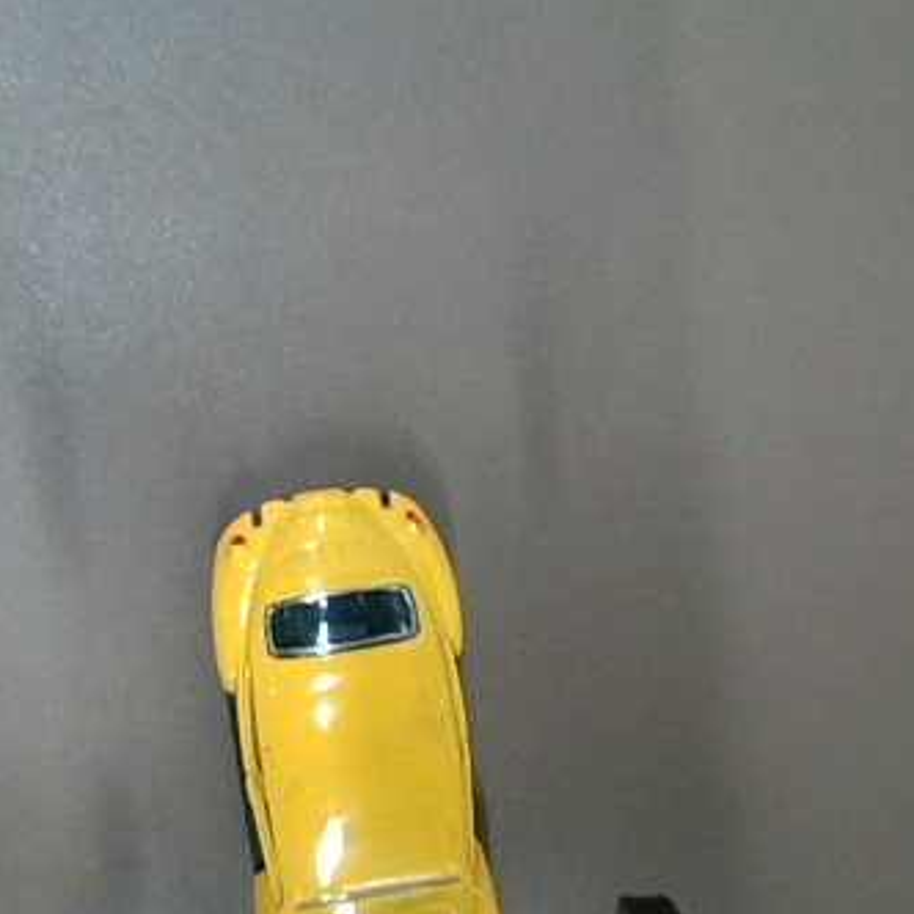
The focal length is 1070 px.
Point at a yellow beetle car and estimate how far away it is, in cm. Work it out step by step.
Position in the image: (337, 618)
Edge pixels: (241, 770), (467, 741)
Span in the image = sqrt((467 - 241)^2 + (770 - 741)^2) = 228 px
True span ≈ 4.2 cm
Distance = focal length * true span / span in the image = 1070 * 4.2 / 228 = 19.7 cm
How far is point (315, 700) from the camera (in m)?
0.187
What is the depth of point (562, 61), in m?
0.209
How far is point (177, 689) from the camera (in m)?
0.216
